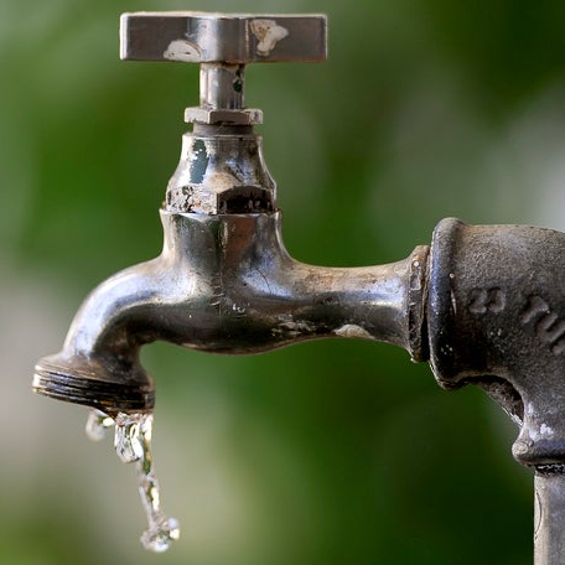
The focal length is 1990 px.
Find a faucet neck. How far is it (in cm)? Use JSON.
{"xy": [221, 174], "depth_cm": 50.7}
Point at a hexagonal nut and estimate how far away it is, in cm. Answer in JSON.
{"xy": [219, 200], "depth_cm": 50.5}
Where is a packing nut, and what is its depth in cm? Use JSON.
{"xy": [223, 117], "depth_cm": 50.7}
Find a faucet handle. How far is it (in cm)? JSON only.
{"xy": [223, 51], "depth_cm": 49.6}
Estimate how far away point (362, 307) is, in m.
0.500
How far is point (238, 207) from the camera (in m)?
0.508
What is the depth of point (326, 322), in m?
0.509
